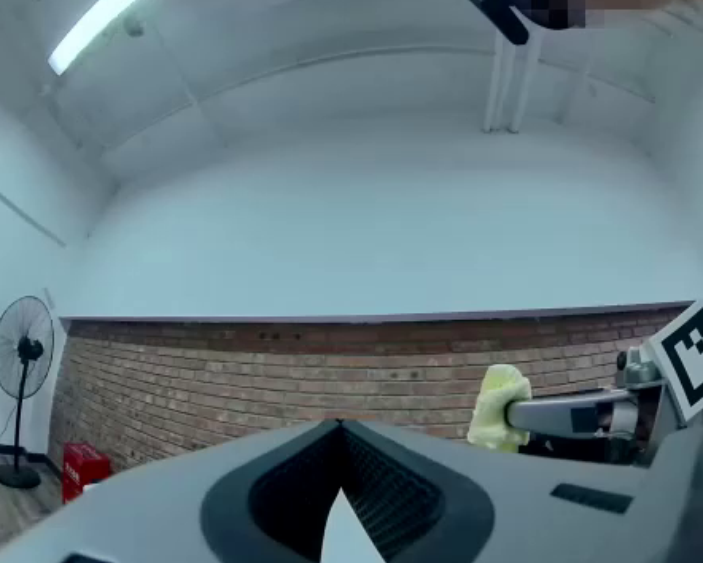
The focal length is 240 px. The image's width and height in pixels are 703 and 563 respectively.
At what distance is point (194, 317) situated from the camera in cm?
115.5

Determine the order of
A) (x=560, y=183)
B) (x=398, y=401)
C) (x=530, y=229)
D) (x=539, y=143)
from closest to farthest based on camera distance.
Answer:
(x=398, y=401), (x=530, y=229), (x=560, y=183), (x=539, y=143)

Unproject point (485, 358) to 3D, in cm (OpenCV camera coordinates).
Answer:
(61.4, 34.5, 98.0)

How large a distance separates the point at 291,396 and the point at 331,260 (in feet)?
2.237

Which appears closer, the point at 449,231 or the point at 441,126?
the point at 449,231

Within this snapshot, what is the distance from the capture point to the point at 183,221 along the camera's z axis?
156.1 cm

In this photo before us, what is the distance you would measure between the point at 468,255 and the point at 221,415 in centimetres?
144.8

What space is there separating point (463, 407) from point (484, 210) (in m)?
1.003

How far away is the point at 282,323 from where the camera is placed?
1214 millimetres

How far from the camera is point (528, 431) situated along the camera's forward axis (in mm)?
155

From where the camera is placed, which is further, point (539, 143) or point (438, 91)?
point (438, 91)

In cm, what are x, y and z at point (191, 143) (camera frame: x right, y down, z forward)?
(-158.2, -140.3, 199.6)

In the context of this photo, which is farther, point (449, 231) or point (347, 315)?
point (449, 231)

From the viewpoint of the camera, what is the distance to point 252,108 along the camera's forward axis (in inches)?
70.63

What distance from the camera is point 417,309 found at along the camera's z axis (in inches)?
39.08

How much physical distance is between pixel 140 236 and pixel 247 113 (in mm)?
1391

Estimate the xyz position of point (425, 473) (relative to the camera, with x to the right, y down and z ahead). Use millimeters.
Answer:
(23, 59, 60)

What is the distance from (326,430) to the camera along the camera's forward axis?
97 mm

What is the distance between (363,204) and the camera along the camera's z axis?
132.7 cm

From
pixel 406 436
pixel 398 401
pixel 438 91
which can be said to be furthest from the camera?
pixel 438 91

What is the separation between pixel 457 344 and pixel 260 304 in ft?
3.123

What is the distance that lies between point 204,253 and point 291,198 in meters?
0.643

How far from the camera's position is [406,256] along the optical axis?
112.2cm
